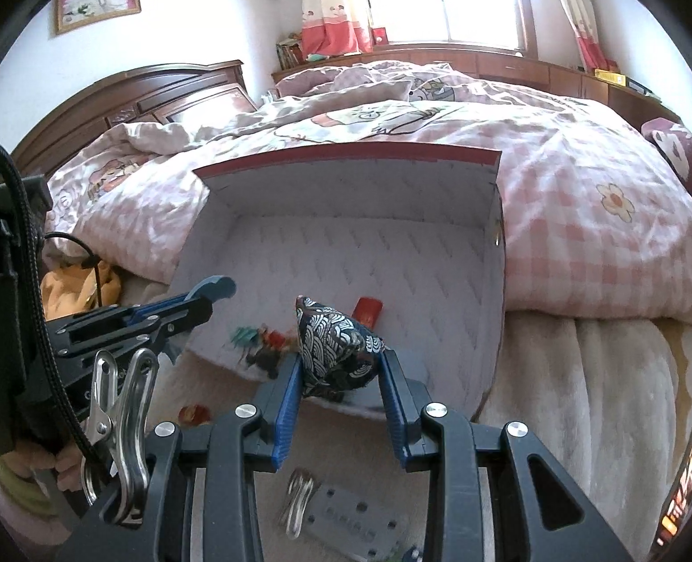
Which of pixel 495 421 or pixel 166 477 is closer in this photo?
pixel 166 477

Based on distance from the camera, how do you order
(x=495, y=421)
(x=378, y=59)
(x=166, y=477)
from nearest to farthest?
(x=166, y=477), (x=495, y=421), (x=378, y=59)

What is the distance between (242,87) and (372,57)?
102.8cm

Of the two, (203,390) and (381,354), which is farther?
(203,390)

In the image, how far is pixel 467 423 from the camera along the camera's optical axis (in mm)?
69

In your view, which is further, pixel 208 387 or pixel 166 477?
pixel 208 387

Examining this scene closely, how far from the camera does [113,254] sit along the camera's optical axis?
1.210 ft

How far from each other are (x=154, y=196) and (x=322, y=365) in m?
0.449

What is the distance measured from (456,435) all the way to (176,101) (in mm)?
1734

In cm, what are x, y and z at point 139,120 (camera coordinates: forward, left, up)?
(87.3, 99.8, 79.5)

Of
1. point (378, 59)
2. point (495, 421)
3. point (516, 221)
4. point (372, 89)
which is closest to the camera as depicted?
point (495, 421)

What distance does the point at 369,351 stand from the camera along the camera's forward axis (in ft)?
0.348

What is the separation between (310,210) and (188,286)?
5.97 inches

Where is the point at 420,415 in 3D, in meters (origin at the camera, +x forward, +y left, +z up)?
(0.076, -0.023, -0.042)

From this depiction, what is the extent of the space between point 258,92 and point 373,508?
2.386 m

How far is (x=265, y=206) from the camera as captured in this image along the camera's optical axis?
27.8cm

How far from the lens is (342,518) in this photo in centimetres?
12.3

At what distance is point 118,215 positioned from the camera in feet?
1.206

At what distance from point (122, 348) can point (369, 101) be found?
0.518m

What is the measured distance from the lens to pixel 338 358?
0.336 ft

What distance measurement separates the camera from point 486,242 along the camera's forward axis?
20.3 cm

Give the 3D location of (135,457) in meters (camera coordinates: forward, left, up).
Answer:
(0.046, 0.057, -0.047)

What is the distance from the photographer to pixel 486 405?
0.166 metres
